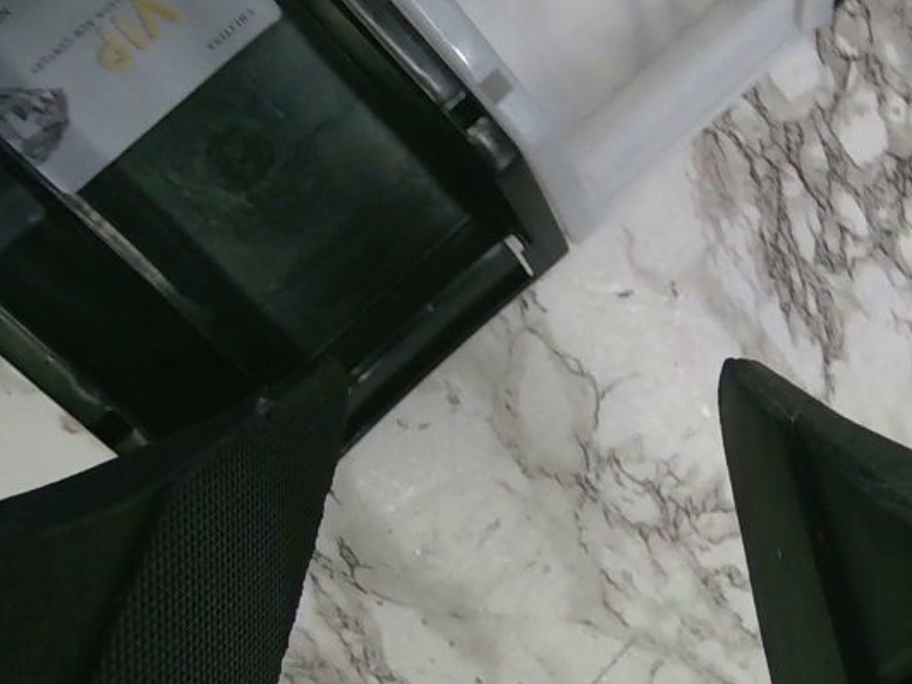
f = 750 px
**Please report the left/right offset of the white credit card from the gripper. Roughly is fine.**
That's 14 cm left.

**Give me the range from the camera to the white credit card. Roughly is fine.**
Roughly 23 cm.

